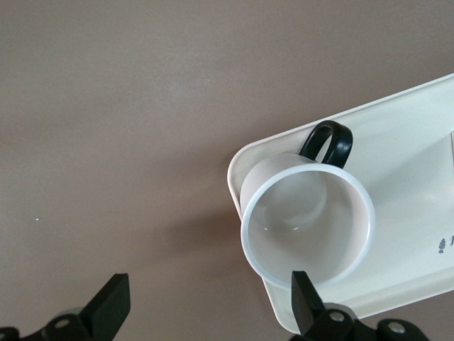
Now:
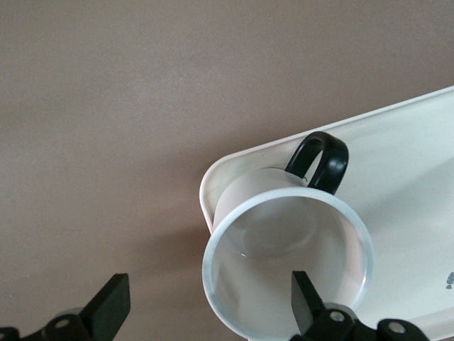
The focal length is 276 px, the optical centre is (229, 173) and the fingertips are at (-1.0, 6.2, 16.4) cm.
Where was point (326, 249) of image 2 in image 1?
[335, 217]
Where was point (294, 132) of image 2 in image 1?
[305, 122]
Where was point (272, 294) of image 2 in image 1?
[292, 257]
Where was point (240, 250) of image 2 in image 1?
[263, 225]
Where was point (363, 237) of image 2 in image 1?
[366, 202]
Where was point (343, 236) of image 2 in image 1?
[350, 204]
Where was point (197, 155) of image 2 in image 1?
[223, 145]
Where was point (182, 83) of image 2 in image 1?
[210, 84]
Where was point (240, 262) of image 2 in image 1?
[263, 235]
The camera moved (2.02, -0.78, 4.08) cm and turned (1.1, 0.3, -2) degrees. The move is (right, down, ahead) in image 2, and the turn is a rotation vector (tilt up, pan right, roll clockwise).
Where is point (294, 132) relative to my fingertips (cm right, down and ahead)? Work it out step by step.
In image 1: (305, 122)
Lens distortion: small
Corrected for the turn = (305, 122) rotated by (-1.1, -0.3, 2) degrees = (305, 130)
Shift in x = 305 - 294 = 11 px
Pixels from centre = 305 - 229 = 76 px
Depth = (focal length · move right - pixels from centre · move ahead) / shift = (276 · 2.02 - 76 · 4.08) / 11 = (557.52 - 310.08) / 11 = 247.44 / 11 = 22.5 cm
Right of the camera = (x - centre x) · depth / focal length = (294 - 229) · 22.5 / 276 = 5.3 cm
Down from the camera = (y - centre y) · depth / focal length = (132 - 173) · 22.5 / 276 = -3.3 cm
From the fingertips = (right, down, depth) - fingertips = (5.3, -3.3, 22.5) - (-1.0, 6.2, 16.4) = (6.3, -9.5, 6.1) cm
Is that point where the fingertips would close? no
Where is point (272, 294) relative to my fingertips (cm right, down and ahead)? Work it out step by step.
In image 1: (292, 257)
Lens distortion: small
Corrected for the turn = (292, 257) rotated by (-1.1, -0.3, 2) degrees = (288, 265)
Shift in y = 265 - 294 = -29 px
Pixels from centre = 265 - 173 = 92 px
Depth = (focal length · move down - pixels from centre · move ahead) / shift = (276 · (-0.78) - 92 · 4.08) / (-29) = (-215.28 - 375.36) / (-29) = -590.64 / (-29) = 20.4 cm
Right of the camera = (x - centre x) · depth / focal length = (272 - 229) · 20.4 / 276 = 3.2 cm
Down from the camera = (y - centre y) · depth / focal length = (294 - 173) · 20.4 / 276 = 8.9 cm
From the fingertips = (right, down, depth) - fingertips = (3.2, 8.9, 20.4) - (-1.0, 6.2, 16.4) = (4.2, 2.7, 4.0) cm
Is that point where the fingertips would close? no
